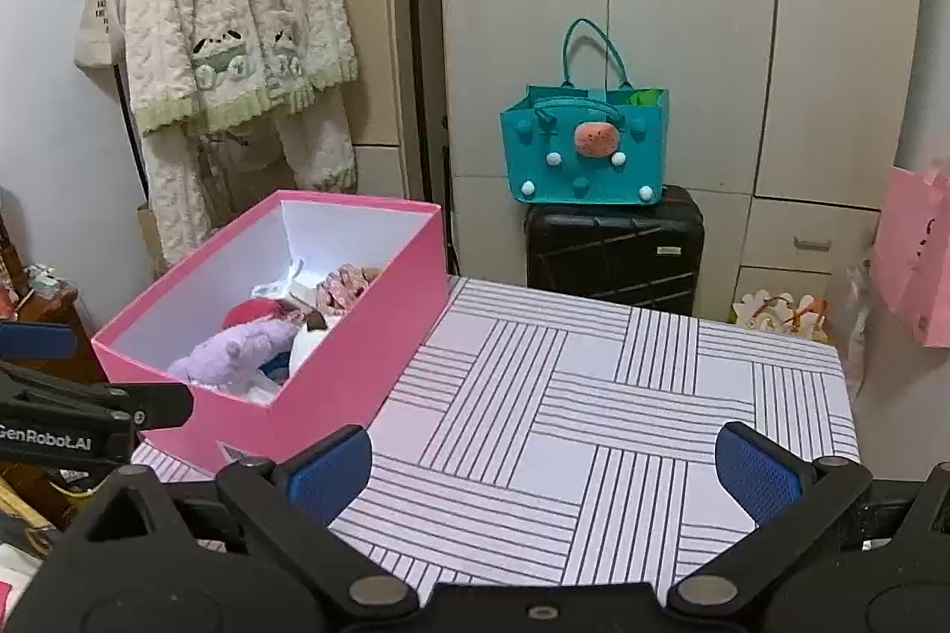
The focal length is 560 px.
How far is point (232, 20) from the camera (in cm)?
82.8
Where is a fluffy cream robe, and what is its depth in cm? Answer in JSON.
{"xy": [228, 10], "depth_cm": 81.4}
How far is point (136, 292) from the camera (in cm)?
135.4
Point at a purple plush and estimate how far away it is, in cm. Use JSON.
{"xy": [240, 344], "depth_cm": 35.3}
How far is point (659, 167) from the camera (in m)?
0.983
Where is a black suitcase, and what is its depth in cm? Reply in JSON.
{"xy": [614, 247], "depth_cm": 103.9}
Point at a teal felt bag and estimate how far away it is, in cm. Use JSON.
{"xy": [584, 137], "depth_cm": 93.5}
